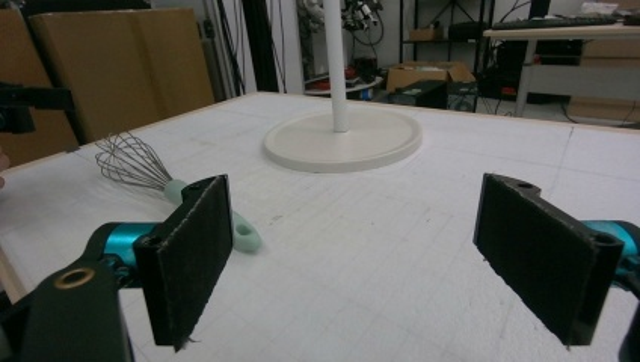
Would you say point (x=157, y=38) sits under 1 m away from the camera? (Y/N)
N.

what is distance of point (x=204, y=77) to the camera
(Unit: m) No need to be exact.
1.98 m.

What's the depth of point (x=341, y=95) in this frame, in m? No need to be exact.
0.41 m.

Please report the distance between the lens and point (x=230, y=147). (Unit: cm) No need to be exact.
46 cm.

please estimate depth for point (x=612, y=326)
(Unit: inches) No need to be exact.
7 in.

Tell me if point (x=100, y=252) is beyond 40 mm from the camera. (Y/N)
Y.

